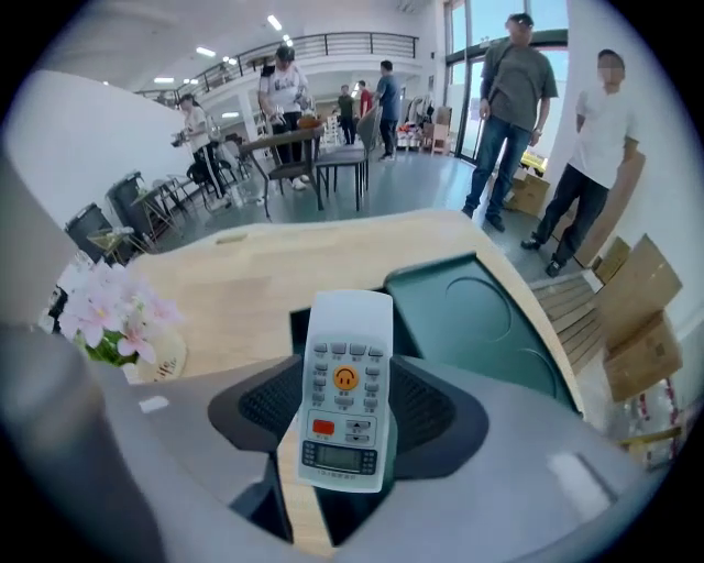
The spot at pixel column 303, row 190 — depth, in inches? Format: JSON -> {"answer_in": 70.1}
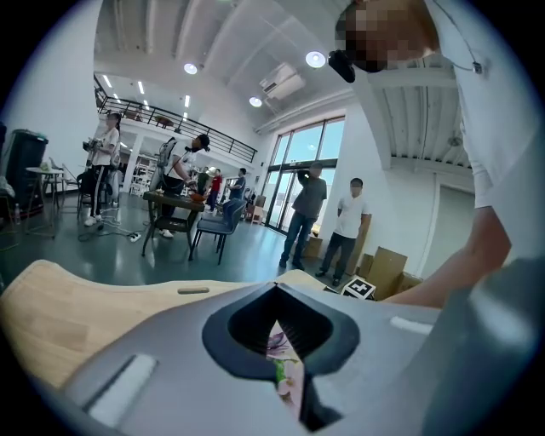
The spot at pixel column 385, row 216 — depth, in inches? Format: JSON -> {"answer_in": 81.9}
